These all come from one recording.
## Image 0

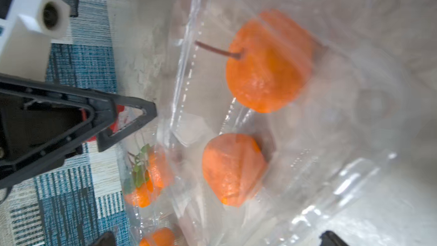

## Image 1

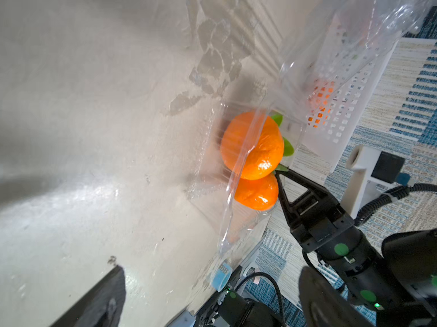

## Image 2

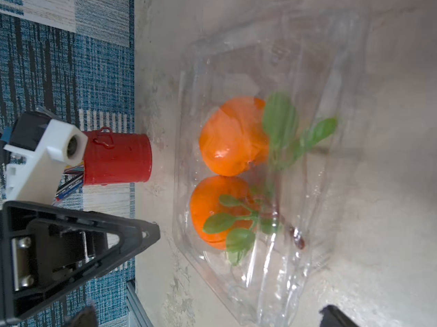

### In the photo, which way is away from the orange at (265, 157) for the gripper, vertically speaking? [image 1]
Down.

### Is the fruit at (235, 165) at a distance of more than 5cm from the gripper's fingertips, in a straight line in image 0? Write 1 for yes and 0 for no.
1

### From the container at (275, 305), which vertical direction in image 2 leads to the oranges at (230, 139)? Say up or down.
Up.

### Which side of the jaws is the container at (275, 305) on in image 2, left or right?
Right.

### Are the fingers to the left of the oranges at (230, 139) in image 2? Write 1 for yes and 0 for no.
1

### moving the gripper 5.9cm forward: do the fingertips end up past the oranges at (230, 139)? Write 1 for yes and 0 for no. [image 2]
0

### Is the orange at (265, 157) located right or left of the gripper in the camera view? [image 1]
Right.

